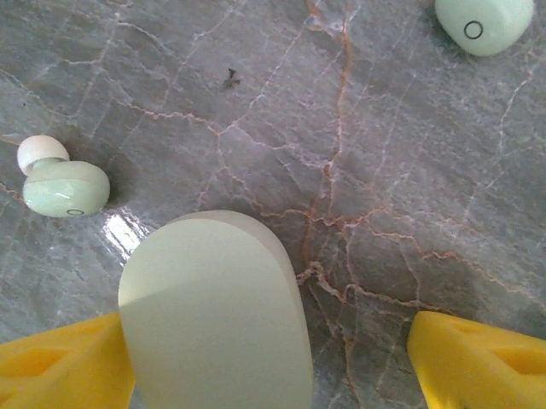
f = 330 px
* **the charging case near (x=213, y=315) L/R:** left
